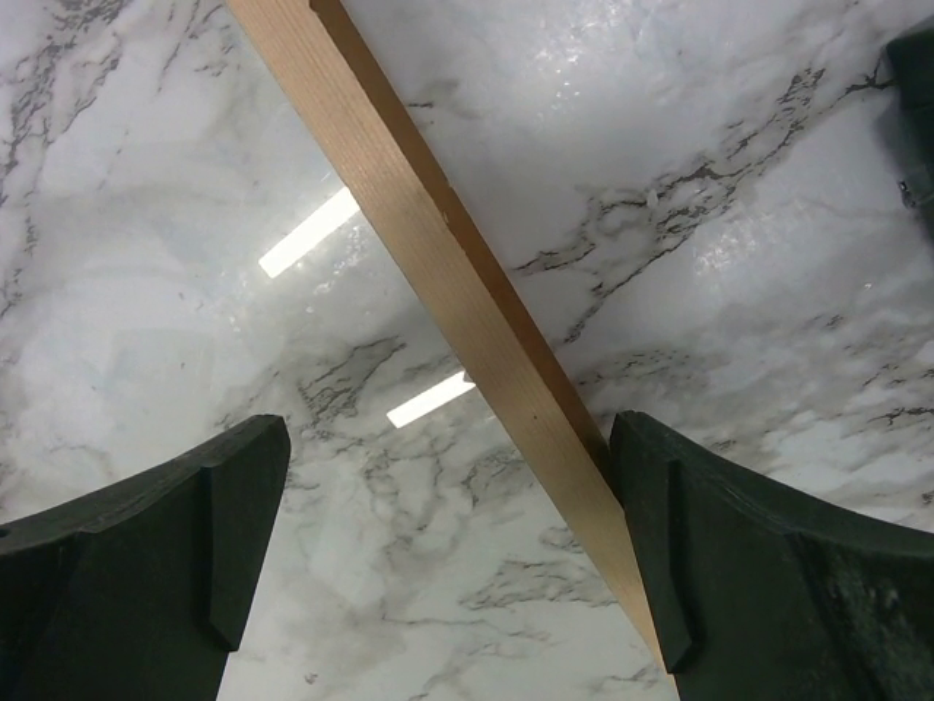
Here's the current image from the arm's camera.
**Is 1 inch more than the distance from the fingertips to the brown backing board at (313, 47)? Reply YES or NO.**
NO

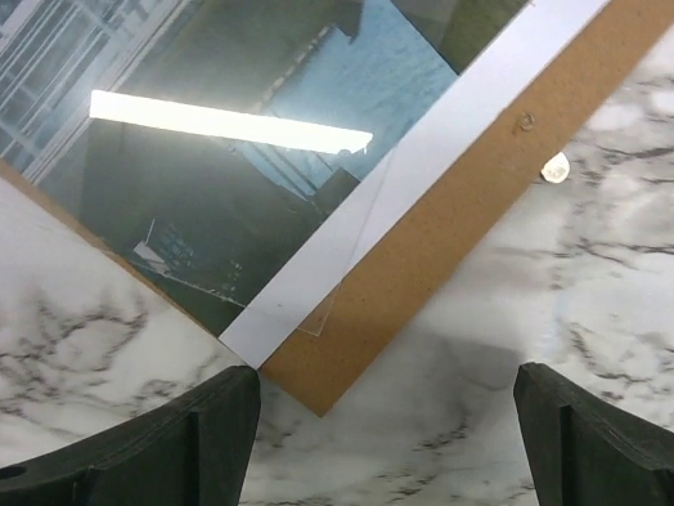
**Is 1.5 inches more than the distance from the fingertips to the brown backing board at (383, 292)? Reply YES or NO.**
YES

